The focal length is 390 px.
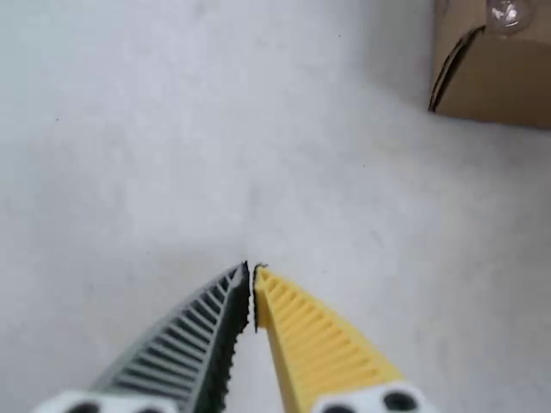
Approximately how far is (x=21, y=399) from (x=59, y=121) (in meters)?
0.128

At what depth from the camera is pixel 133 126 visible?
19.2 centimetres

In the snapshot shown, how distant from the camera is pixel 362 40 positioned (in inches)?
7.84

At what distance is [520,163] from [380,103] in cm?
6.6

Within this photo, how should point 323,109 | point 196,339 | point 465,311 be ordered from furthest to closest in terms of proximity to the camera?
point 323,109 > point 465,311 > point 196,339

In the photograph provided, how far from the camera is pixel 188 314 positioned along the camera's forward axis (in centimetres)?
10.6

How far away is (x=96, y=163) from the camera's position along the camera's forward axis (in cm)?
18.7

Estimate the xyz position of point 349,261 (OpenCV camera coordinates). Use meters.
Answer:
(0.030, 0.022, 0.161)

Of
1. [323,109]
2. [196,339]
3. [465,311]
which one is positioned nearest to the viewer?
[196,339]

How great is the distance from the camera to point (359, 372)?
8.7 centimetres

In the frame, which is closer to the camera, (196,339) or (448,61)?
(196,339)

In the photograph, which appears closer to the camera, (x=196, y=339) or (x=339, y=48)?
(x=196, y=339)

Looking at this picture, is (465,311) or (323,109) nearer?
(465,311)

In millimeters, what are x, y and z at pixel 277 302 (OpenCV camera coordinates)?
(0, 28, 113)

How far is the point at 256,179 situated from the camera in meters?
0.177

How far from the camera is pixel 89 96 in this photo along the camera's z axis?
7.91 inches

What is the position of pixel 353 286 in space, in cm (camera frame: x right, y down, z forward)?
(3.1, 3.2, 15.7)

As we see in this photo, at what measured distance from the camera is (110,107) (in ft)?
0.648

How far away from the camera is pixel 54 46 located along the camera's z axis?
0.215 meters

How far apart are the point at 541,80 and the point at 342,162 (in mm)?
81

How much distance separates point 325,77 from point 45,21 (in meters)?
0.165

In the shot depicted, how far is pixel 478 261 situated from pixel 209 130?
0.132 metres

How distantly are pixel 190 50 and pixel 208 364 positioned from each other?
0.557 ft
